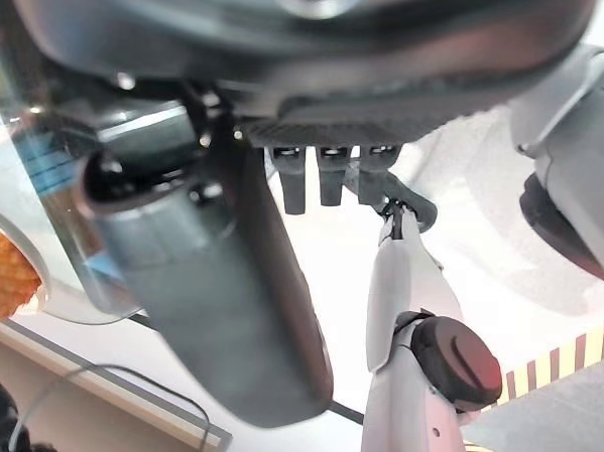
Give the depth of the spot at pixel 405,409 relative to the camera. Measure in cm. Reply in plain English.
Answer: The camera's distance to the spot at pixel 405,409 comes out to 22.5cm.
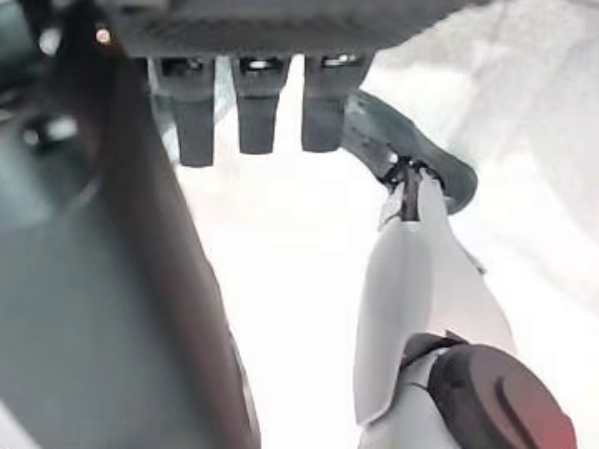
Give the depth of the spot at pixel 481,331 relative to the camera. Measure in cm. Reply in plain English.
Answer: The camera's distance to the spot at pixel 481,331 comes out to 35.8cm.
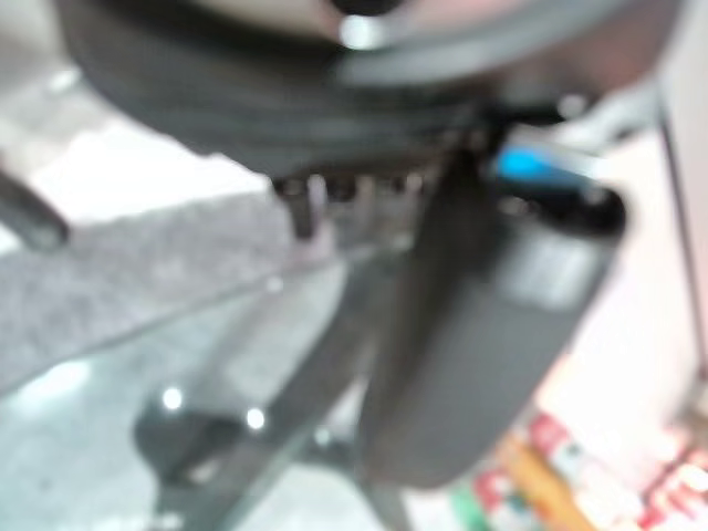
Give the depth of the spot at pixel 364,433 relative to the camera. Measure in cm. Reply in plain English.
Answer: The camera's distance to the spot at pixel 364,433 comes out to 9.6cm.
